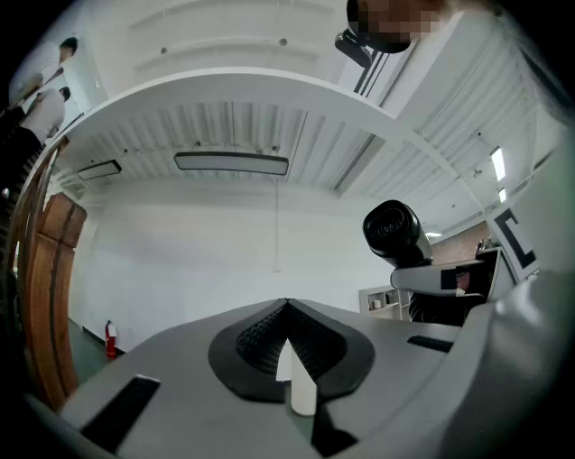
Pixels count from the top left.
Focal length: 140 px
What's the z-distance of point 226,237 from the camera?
1.47 m
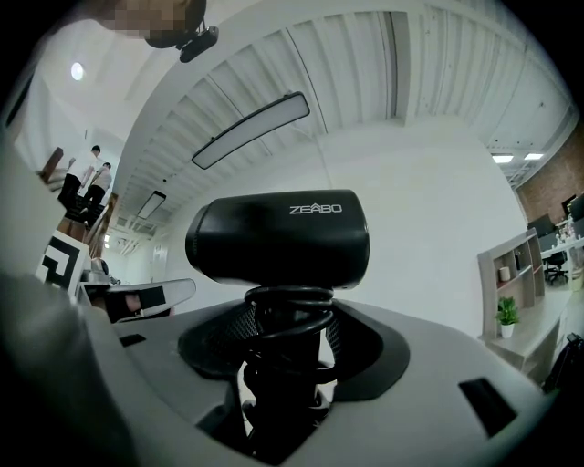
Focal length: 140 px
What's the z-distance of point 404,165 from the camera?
0.89 m
